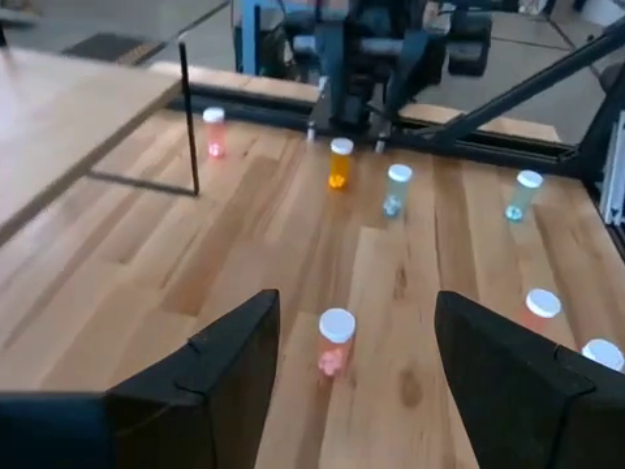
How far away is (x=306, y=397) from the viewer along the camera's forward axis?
0.34m

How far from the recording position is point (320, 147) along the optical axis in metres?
0.64

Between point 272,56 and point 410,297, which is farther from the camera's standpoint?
point 272,56

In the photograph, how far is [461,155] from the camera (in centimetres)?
64.5

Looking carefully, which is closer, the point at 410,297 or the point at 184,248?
the point at 410,297

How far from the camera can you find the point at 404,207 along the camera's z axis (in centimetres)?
54.2

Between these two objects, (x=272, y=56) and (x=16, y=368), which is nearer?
(x=16, y=368)

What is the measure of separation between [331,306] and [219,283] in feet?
0.38

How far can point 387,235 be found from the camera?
49.8 centimetres

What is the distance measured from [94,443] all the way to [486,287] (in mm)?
459

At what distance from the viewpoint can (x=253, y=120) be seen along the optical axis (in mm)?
687

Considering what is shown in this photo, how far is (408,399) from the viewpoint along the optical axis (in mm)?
345

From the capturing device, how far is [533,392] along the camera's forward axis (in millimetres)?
65

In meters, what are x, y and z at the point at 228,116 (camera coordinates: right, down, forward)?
(-0.136, -0.191, 0.690)

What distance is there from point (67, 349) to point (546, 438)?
0.39 metres

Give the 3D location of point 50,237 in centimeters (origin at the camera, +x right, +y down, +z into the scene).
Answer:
(-28.1, 0.4, 45.9)

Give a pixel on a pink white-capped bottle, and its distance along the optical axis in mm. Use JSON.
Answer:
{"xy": [335, 341], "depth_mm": 313}

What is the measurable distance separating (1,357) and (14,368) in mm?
16
